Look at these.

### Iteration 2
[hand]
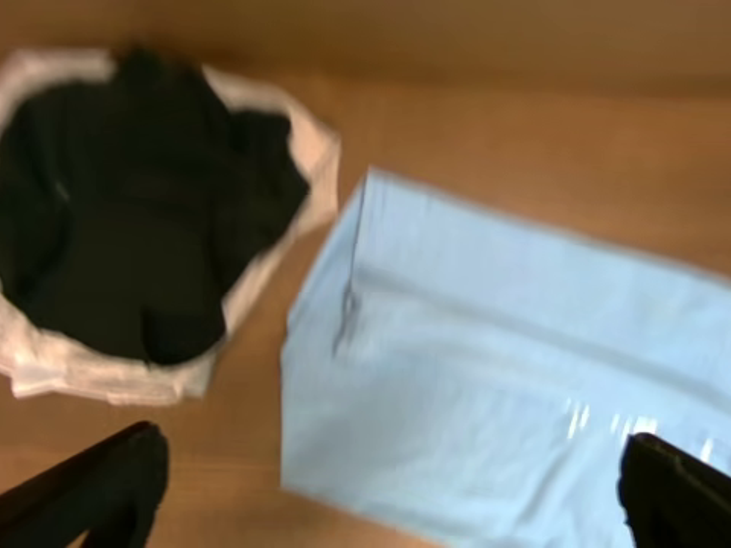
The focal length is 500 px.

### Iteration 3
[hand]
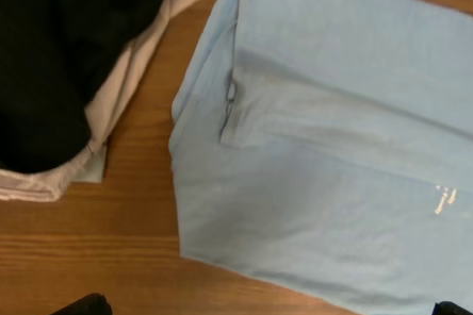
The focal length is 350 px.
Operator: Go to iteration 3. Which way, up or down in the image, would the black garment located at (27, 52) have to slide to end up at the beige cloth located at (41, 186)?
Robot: down
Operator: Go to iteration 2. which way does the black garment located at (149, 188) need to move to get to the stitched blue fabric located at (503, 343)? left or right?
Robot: right
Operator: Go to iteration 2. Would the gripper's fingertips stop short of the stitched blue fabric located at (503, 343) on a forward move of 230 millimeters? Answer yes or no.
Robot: yes
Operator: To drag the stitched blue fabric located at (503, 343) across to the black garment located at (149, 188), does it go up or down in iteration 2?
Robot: up
